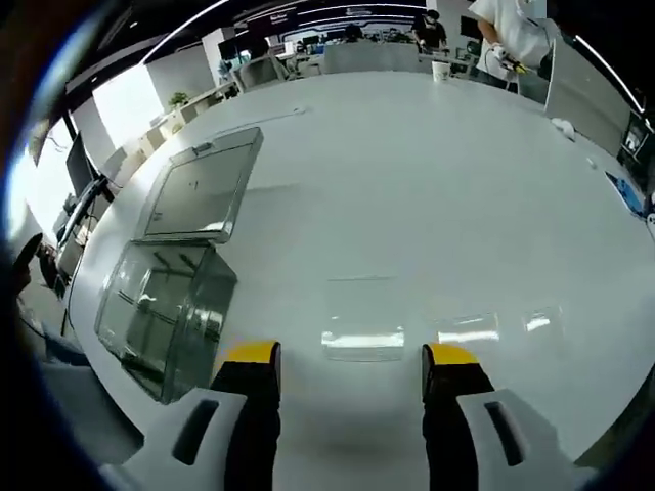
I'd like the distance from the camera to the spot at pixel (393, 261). 15.7 centimetres
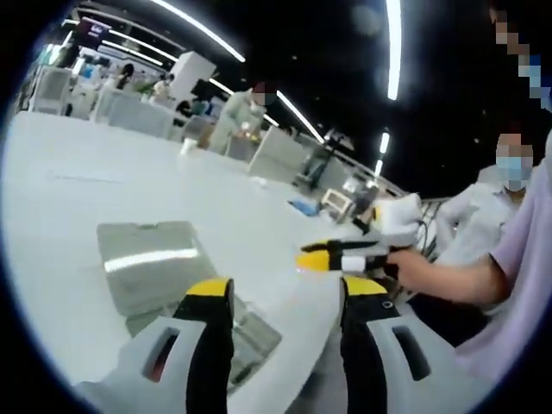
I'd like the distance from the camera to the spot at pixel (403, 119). 277.9 centimetres
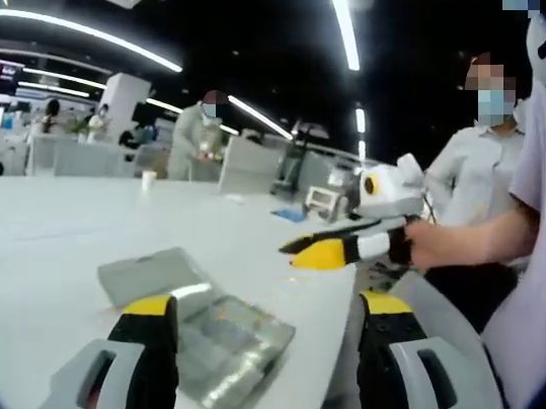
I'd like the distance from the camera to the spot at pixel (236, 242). 64.5 centimetres
